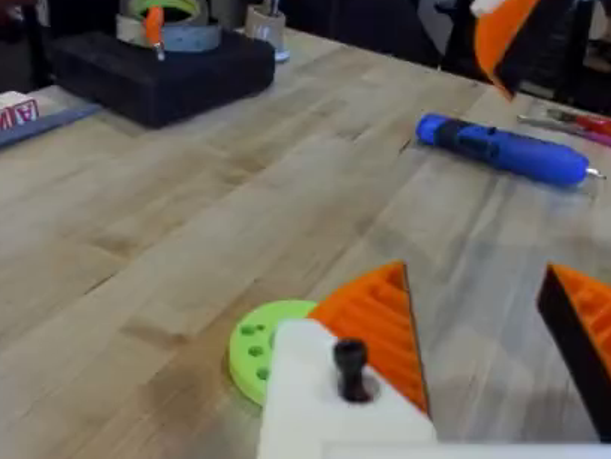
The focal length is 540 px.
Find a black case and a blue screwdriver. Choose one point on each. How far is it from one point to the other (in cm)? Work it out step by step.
Black case: at (151, 90), depth ≈ 58.7 cm
Blue screwdriver: at (550, 163), depth ≈ 62.5 cm
Offset across the image ≈ 45.1 cm
Depth offset = 62.5 - 58.7 = 3.8 cm
Distance = √(offset across the image² + depth offset²) = √(45.1² + 3.8²) = 45.3 cm
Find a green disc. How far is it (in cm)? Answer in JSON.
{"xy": [251, 338], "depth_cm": 35.4}
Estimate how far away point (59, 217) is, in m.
0.46
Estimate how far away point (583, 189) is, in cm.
65.1
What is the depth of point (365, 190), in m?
0.57
